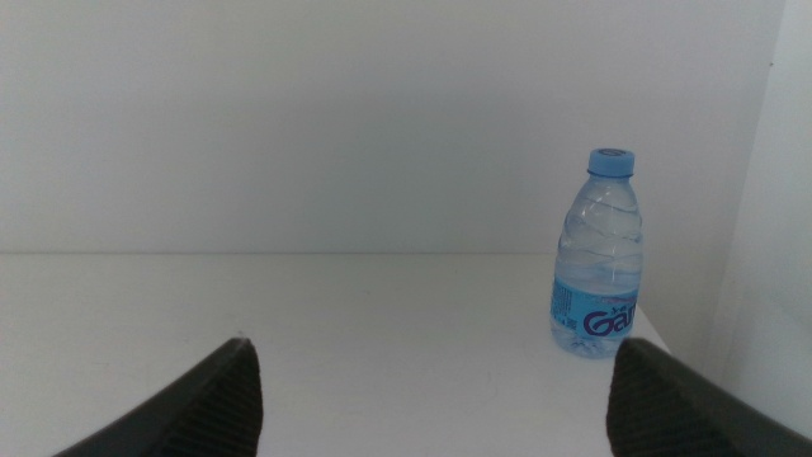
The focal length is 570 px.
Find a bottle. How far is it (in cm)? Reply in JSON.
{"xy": [599, 259], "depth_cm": 43.8}
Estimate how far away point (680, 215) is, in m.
0.638
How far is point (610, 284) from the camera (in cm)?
44.2
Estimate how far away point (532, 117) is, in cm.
60.1
